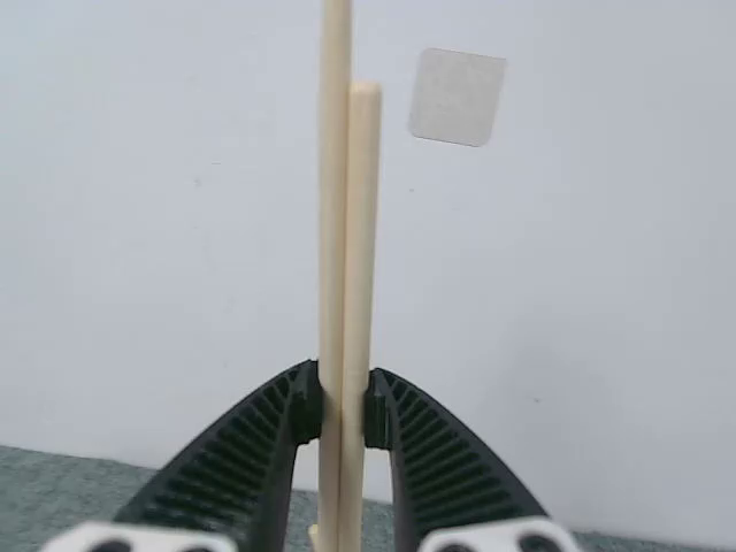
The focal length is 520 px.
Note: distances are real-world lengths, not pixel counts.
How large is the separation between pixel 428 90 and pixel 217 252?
210mm

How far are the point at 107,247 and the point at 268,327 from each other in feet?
0.492

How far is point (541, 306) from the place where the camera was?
406 mm

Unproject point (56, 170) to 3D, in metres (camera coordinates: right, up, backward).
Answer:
(-0.258, 0.085, -0.417)

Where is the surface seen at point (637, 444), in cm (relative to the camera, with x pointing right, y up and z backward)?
(21.8, -14.2, -43.9)

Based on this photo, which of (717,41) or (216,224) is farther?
(216,224)

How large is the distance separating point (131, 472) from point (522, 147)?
0.447m

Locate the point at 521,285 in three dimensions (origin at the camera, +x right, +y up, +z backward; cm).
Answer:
(11.0, -0.7, -40.2)

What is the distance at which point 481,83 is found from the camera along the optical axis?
0.361 meters

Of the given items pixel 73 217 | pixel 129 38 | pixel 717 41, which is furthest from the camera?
pixel 73 217

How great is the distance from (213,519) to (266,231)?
0.351 meters

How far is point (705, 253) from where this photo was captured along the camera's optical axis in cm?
37.4

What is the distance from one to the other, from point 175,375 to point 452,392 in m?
0.252

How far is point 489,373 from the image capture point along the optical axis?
0.433 m

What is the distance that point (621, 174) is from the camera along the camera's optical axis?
1.192 feet

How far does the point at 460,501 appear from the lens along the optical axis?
0.082 m

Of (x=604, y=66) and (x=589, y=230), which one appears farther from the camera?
(x=589, y=230)

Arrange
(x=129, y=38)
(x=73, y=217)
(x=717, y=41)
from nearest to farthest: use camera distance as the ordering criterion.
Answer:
(x=717, y=41)
(x=129, y=38)
(x=73, y=217)

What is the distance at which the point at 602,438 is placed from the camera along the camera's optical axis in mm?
442

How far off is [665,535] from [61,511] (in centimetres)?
53.1

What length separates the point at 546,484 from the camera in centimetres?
46.8

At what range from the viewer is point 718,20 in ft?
1.051

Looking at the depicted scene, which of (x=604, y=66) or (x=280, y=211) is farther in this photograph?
(x=280, y=211)
